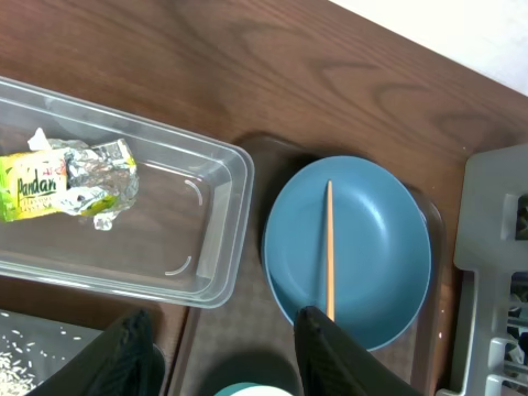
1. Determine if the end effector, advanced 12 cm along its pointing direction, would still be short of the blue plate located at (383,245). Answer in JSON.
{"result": true}
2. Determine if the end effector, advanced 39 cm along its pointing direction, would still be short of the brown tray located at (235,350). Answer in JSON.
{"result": false}
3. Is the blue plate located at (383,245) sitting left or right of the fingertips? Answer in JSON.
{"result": "right"}
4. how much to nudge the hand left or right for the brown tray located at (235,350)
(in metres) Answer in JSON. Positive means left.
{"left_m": -0.016}
